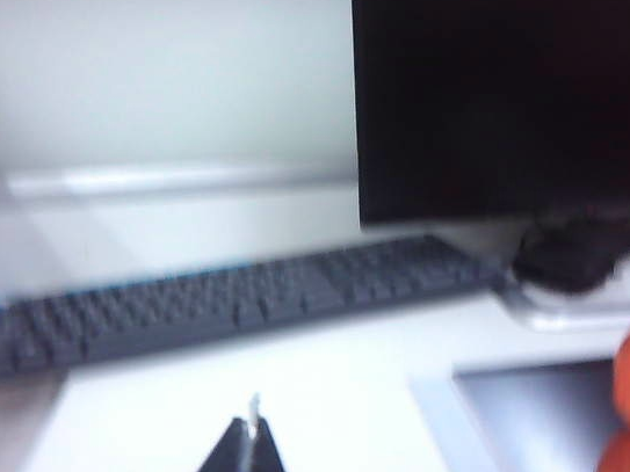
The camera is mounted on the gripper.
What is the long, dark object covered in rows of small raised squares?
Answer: It is a computer keyboard.
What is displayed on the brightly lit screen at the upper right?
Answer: Nothing; the screen is dark.
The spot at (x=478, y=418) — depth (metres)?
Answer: 0.338
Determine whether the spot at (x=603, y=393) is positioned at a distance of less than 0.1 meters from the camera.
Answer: no
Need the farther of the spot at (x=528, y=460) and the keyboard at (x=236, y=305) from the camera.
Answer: keyboard at (x=236, y=305)
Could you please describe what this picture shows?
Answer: The picture is a blurry view of a pale desk with a dark keyboard, part of a black monitor, a flat dark panel at the lower right, and something orange-red at the right edge.
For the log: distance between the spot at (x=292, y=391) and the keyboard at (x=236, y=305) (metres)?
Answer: 0.111
